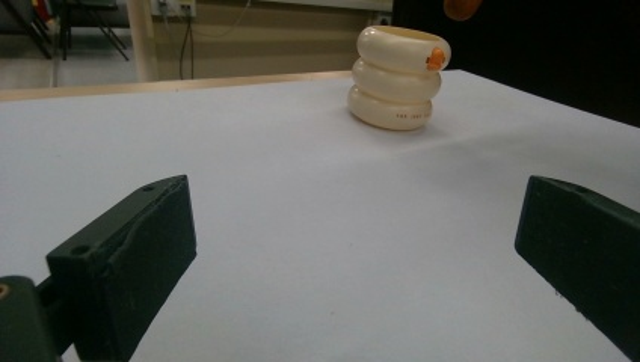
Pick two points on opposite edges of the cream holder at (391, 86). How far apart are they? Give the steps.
True size: about 9.5 cm
Edges: (354, 76), (439, 91)
Size in the image = sqrt((439 - 354)^2 + (91 - 76)^2) = 86 px
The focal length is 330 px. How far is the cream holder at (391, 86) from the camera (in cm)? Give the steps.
Depth = focal length * true size / size in the image = 330 * 9.5 / 86 = 36.5 cm
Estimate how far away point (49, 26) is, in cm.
327.9
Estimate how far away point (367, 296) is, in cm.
17.7
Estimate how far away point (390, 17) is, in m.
1.807
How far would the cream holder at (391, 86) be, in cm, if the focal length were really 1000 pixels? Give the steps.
Depth = focal length * true size / size in the image = 1000 * 9.5 / 86 = 110.5 cm
